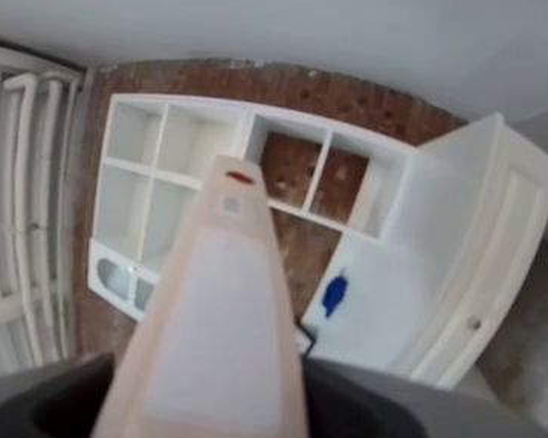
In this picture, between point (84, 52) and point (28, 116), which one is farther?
point (84, 52)

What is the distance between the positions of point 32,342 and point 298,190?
7.298 ft

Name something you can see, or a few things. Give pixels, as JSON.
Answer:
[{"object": "flat box", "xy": [206, 365]}]

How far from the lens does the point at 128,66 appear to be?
3.522 ft

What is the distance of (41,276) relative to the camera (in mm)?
1044

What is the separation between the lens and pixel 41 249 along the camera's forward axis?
1.016 metres

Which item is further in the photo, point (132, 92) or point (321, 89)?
point (132, 92)

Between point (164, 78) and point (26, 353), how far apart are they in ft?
9.086

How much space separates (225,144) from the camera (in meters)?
0.969

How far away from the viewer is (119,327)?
131.2cm

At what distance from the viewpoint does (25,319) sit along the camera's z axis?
3.761 feet

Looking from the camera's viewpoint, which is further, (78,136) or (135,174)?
(78,136)

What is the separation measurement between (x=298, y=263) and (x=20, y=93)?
2.036 m

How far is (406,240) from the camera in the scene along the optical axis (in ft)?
1.809

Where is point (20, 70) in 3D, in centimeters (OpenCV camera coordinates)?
(-138.6, -99.7, 72.6)

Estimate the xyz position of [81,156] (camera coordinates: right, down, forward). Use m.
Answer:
(-1.270, -0.487, 1.203)

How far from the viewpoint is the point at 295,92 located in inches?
38.19

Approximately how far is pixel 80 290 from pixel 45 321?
1.603 feet
